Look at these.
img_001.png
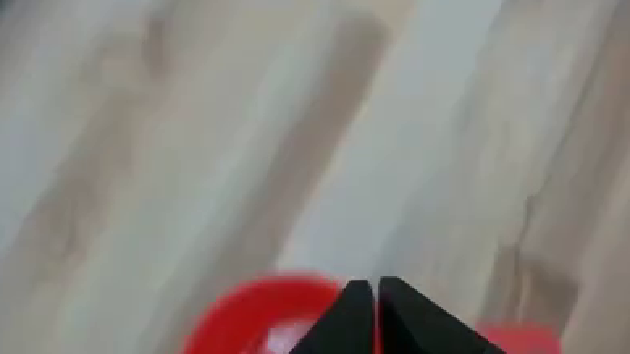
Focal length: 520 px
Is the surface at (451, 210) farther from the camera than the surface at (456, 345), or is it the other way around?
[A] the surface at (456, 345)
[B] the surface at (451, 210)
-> B
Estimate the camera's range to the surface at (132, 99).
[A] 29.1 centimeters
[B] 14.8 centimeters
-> A
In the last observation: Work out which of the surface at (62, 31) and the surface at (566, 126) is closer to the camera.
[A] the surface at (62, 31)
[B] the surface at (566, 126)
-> B
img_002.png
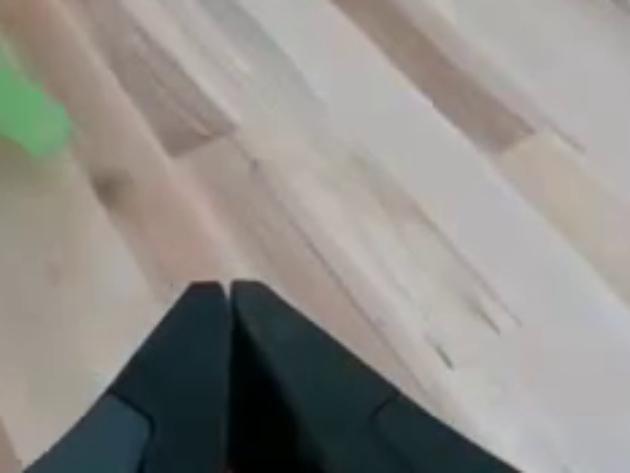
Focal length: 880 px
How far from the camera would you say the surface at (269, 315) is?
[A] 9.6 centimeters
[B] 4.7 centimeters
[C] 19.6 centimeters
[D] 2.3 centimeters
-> A
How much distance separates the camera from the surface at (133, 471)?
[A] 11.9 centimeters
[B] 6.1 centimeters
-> B
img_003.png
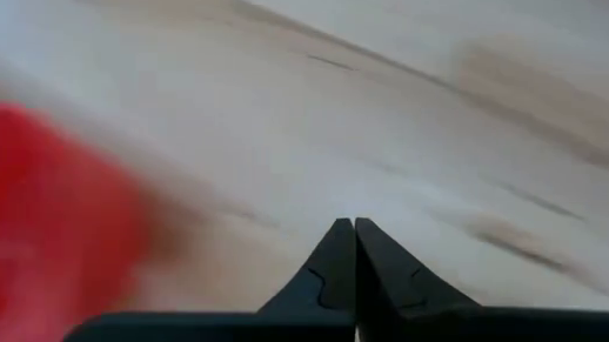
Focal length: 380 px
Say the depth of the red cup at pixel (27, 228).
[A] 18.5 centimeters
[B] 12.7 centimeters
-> A
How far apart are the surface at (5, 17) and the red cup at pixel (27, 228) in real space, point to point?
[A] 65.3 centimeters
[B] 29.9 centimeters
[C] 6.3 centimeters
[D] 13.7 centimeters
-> D
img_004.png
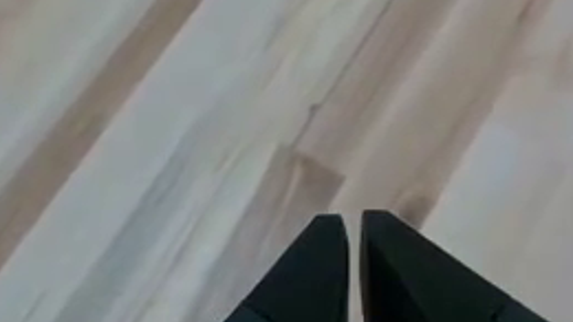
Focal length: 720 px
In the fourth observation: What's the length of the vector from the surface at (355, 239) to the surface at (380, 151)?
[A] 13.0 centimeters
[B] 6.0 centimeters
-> B
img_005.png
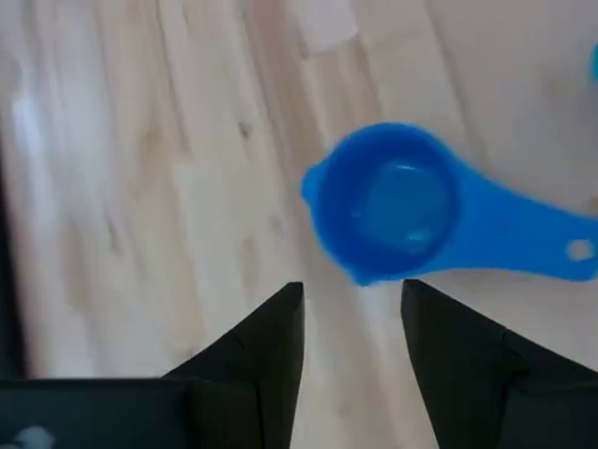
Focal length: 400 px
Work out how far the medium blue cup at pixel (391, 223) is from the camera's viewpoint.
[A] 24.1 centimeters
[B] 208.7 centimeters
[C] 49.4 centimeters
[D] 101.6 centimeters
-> A
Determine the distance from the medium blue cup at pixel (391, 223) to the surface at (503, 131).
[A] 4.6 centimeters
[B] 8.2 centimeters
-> B
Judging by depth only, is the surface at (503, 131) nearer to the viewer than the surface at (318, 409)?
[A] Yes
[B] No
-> A
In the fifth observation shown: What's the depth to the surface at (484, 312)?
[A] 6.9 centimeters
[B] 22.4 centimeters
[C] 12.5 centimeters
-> B
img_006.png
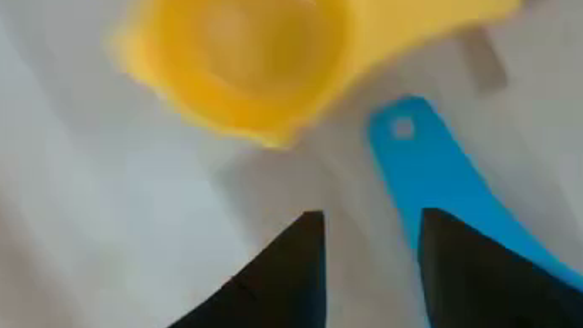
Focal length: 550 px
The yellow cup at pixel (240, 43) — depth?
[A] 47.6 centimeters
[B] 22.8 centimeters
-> B
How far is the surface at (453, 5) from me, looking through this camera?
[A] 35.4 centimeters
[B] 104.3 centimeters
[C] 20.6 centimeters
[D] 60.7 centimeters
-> C
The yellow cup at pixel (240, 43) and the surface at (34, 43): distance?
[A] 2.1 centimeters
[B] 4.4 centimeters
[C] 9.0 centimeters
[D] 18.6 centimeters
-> C
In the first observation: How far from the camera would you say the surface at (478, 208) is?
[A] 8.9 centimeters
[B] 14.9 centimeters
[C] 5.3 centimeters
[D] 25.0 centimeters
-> D
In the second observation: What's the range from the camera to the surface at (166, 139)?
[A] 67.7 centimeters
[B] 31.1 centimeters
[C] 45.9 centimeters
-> C
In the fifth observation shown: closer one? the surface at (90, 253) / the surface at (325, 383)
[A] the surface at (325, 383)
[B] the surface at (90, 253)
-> A
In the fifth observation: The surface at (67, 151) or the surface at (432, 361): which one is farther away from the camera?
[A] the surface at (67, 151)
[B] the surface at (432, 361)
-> A
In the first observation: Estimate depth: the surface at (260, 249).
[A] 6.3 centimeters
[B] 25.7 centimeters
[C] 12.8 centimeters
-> B
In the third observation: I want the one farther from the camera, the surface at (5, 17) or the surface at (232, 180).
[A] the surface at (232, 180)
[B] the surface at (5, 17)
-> B
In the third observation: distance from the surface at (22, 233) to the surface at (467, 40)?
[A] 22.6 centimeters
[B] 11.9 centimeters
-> A
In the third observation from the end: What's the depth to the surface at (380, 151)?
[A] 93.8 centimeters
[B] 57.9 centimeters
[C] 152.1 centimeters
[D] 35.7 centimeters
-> D
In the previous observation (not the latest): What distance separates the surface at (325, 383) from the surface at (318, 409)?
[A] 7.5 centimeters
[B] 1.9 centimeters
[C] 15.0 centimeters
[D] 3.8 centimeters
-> B
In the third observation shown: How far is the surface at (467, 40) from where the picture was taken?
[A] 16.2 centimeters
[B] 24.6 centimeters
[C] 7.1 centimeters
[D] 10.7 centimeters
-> A
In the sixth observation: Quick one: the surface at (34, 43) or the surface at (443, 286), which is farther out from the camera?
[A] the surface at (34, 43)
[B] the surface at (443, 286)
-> A
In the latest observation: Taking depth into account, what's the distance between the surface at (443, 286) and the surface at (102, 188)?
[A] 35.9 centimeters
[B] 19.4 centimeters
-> B
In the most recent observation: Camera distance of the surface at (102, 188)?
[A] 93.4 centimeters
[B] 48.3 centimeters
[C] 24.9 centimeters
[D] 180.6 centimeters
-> C
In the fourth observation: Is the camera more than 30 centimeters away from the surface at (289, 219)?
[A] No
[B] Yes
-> B
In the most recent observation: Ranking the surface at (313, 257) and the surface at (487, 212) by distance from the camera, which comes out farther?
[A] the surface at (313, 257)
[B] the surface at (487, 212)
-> B
